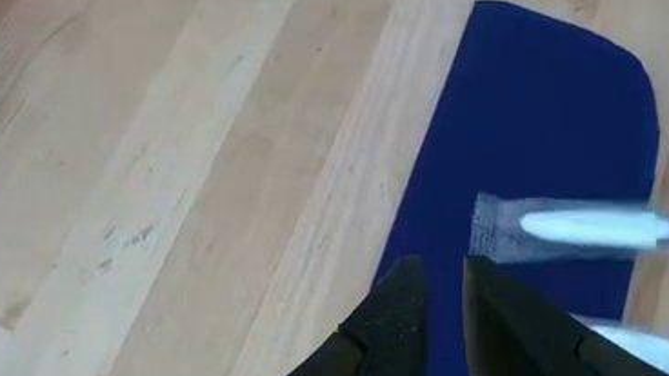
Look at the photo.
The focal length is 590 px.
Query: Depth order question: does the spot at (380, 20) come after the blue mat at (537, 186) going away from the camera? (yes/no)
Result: Yes
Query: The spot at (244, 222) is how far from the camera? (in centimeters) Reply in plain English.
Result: The range from the camera to the spot at (244, 222) is 25.7 cm.
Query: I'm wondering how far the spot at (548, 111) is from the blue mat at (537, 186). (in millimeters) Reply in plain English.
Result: The 3D distance between the blue mat at (537, 186) and the spot at (548, 111) comes to 36 mm.
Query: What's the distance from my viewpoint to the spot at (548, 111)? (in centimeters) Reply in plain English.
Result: The camera is separated from the spot at (548, 111) by 25.2 cm.
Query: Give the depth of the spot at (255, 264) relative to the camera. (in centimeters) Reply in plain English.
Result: The estimated depth of the spot at (255, 264) from the camera is 25.0 cm.
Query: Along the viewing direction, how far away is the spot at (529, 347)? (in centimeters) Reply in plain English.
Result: The estimated depth of the spot at (529, 347) from the camera is 6.9 cm.
